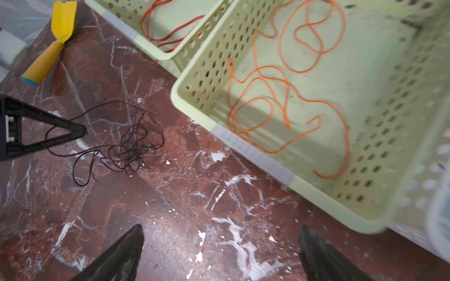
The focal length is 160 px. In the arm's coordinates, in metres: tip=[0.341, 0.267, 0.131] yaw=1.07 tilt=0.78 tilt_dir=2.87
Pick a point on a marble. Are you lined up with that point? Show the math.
Marble: pixel (222, 221)
Where the gripper would land if lowered vertically: (237, 210)
Gap right in the image: about -0.020 m
Gap up in the image: about -0.013 m
Image right, in the arm's axes = (cos(yaw), sin(yaw)) = (cos(1.07), sin(1.07)) = (0.480, 0.877)
Image up, in the arm's axes = (-sin(yaw), cos(yaw)) = (-0.877, 0.480)
Move = gap right * image right + gap up * image up = -0.020 * (0.480, 0.877) + (-0.013) * (-0.877, 0.480) = (0.002, -0.024) m
Goal = tip + move = (0.341, 0.267) + (0.002, -0.024) = (0.343, 0.243) m
Length of the move = sqrt(0.002^2 + (-0.024)^2) = 0.024 m
Lined up (within 0.02 m)? 0.024 >= 0.02, so no
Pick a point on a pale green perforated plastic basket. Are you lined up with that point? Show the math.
Pale green perforated plastic basket: pixel (378, 77)
Where the gripper would land if lowered vertically: (237, 210)
Gap right in the image: about 0.193 m
Gap up in the image: about 0.157 m
Image right, in the arm's axes = (cos(yaw), sin(yaw)) = (cos(1.07), sin(1.07)) = (0.480, 0.877)
Image up, in the arm's axes = (-sin(yaw), cos(yaw)) = (-0.877, 0.480)
Move = gap right * image right + gap up * image up = 0.193 * (0.480, 0.877) + 0.157 * (-0.877, 0.480) = (-0.045, 0.245) m
Goal = tip + move = (0.341, 0.267) + (-0.045, 0.245) = (0.296, 0.512) m
Length of the move = sqrt((-0.045)^2 + 0.245^2) = 0.249 m
Lined up (within 0.02 m)? 0.249 >= 0.02, so no
